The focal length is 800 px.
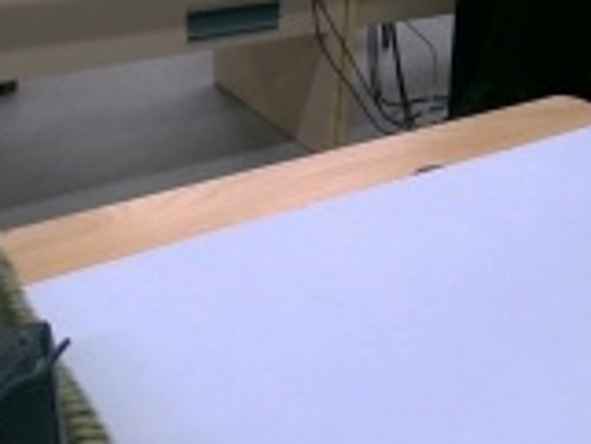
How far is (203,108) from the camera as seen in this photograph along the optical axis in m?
2.151

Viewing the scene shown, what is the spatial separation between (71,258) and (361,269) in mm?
183

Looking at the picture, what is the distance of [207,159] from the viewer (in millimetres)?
1900

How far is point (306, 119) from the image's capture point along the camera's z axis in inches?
77.43

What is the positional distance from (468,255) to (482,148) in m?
0.206

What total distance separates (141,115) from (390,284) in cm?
171.7

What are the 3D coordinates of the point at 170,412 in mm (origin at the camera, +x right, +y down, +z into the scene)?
(-58, 90, 371)

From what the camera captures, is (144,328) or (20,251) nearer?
(144,328)

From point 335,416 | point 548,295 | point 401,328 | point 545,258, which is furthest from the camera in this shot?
point 545,258

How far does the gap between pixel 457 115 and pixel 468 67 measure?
98 millimetres

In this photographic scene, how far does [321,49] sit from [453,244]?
1387 millimetres

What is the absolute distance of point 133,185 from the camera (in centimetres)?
177.5

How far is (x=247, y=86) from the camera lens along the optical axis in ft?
7.076

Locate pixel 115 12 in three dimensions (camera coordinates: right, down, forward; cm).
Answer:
(-32.7, -38.0, 152.7)

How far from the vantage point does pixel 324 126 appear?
1.917 m

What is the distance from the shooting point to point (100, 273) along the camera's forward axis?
46.6 centimetres

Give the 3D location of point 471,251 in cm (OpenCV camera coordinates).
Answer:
(11.4, 1.9, 50.6)

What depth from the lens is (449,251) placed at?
50.5 centimetres

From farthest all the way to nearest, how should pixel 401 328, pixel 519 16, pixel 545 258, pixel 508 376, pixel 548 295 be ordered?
pixel 519 16
pixel 545 258
pixel 548 295
pixel 401 328
pixel 508 376

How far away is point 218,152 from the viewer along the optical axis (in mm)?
1939

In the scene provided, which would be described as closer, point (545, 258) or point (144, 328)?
point (144, 328)

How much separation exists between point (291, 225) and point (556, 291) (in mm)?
172

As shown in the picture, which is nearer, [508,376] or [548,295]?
[508,376]
